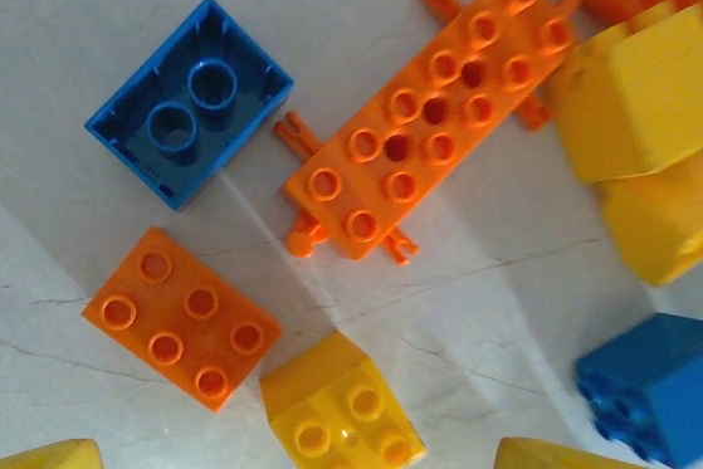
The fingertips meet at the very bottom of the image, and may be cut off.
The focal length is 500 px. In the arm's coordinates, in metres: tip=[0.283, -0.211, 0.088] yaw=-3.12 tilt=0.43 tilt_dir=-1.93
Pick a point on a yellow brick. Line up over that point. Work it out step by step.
Yellow brick: at (335, 415)
Going straight down, the gripper lands at: (273, 407)
Gap right in the image ≈ 0.015 m
Gap up in the image ≈ -0.001 m
Image right, in the arm's axes = (cos(yaw), sin(yaw)) = (cos(-3.12), sin(-3.12)) = (-1.000, -0.022)
Image up, in the arm's axes = (-sin(yaw), cos(yaw)) = (0.022, -1.000)
Move = gap right × image right + gap up × image up = 0.015 × (-1.000, -0.022) + (-0.001) × (0.022, -1.000) = (-0.015, 0.001) m
Goal = tip + move = (0.283, -0.211) + (-0.015, 0.001) = (0.268, -0.210) m
Length of the move = √((-0.015)² + 0.001²) = 0.015 m
Already lined up (within 0.02 m)? 0.015 < 0.02, so yes
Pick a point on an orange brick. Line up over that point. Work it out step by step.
Orange brick: at (162, 306)
Going straight down, the gripper lands at: (273, 407)
Gap right in the image ≈ -0.028 m
Gap up in the image ≈ 0.026 m
Image right, in the arm's axes = (cos(yaw), sin(yaw)) = (cos(-3.12), sin(-3.12)) = (-1.000, -0.022)
Image up, in the arm's axes = (-sin(yaw), cos(yaw)) = (0.022, -1.000)
Move = gap right × image right + gap up × image up = -0.028 × (-1.000, -0.022) + 0.026 × (0.022, -1.000) = (0.029, -0.025) m
Goal = tip + move = (0.283, -0.211) + (0.029, -0.025) = (0.312, -0.236) m
Length of the move = √(0.029² + (-0.025)²) = 0.038 m
Already lined up (within 0.02 m)? 0.038 ≥ 0.02, so no
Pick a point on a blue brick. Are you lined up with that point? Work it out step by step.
Blue brick: at (209, 86)
Going straight down, the gripper lands at: (273, 407)
Gap right in the image ≈ -0.015 m
Gap up in the image ≈ 0.087 m
Image right, in the arm's axes = (cos(yaw), sin(yaw)) = (cos(-3.12), sin(-3.12)) = (-1.000, -0.022)
Image up, in the arm's axes = (-sin(yaw), cos(yaw)) = (0.022, -1.000)
Move = gap right × image right + gap up × image up = -0.015 × (-1.000, -0.022) + 0.087 × (0.022, -1.000) = (0.017, -0.087) m
Goal = tip + move = (0.283, -0.211) + (0.017, -0.087) = (0.300, -0.298) m
Length of the move = √(0.017² + (-0.087)²) = 0.089 m
Lined up (within 0.02 m)? 0.089 ≥ 0.02, so no
